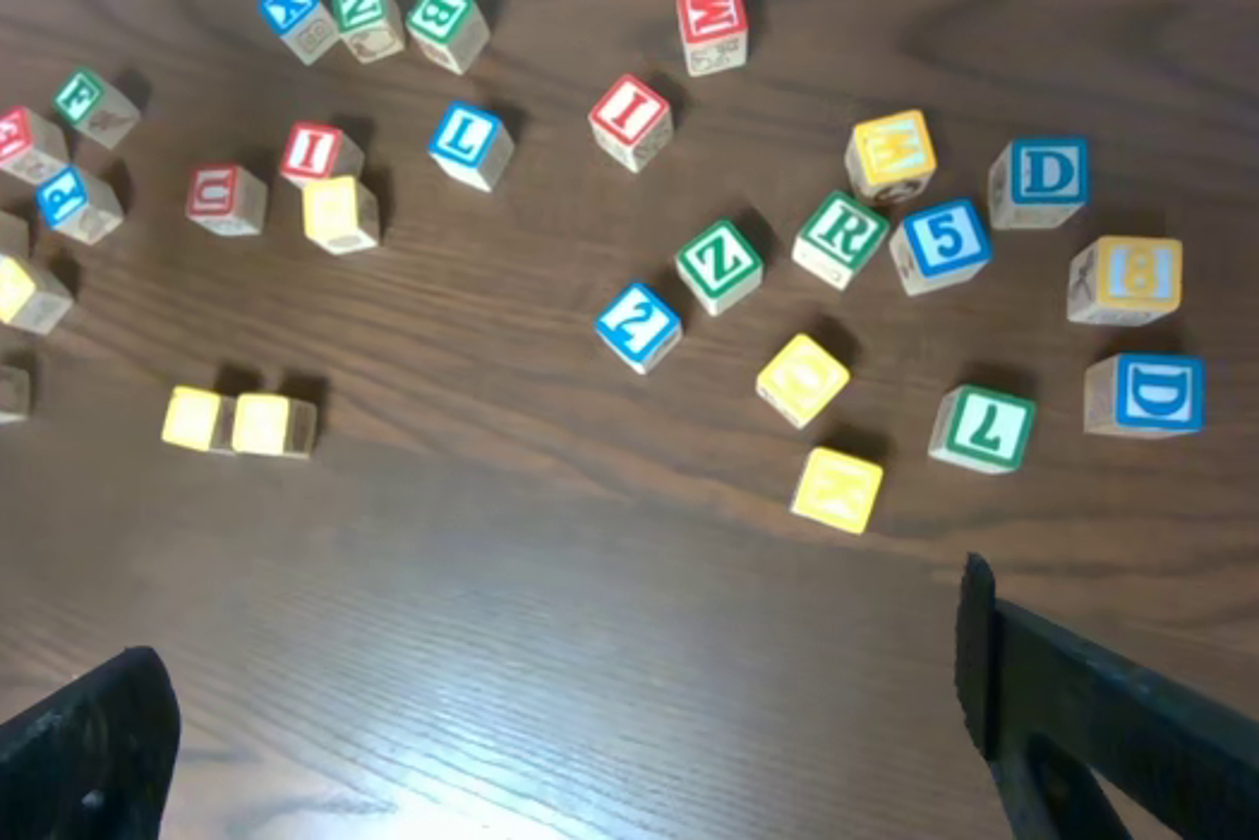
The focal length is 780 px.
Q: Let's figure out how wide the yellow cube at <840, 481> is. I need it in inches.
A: The yellow cube at <840, 481>: about 1.2 in.
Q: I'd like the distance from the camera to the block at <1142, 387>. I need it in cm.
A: 31.6 cm, roughly.
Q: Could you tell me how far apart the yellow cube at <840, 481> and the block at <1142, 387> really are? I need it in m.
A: 0.125 m or so.
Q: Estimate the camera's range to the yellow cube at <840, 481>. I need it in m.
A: Somewhere near 0.339 m.
